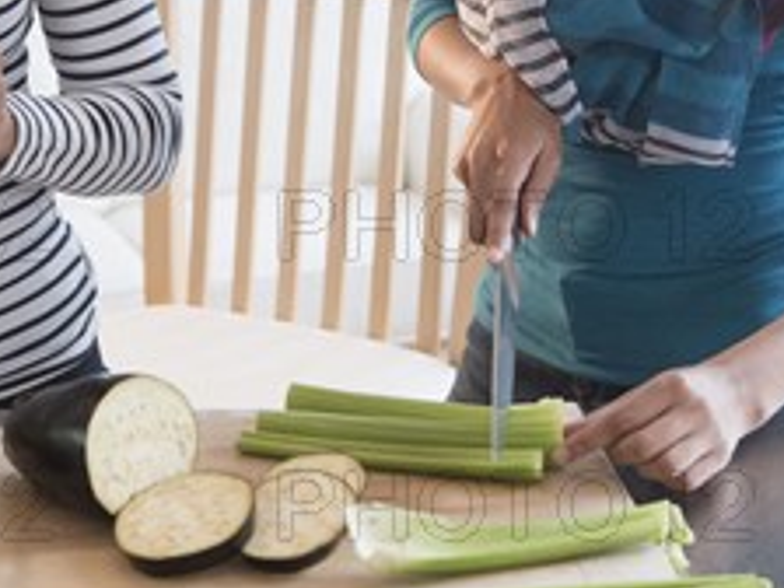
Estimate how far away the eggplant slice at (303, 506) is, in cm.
114.6
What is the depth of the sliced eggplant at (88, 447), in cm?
117.5
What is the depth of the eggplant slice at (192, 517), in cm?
111.5
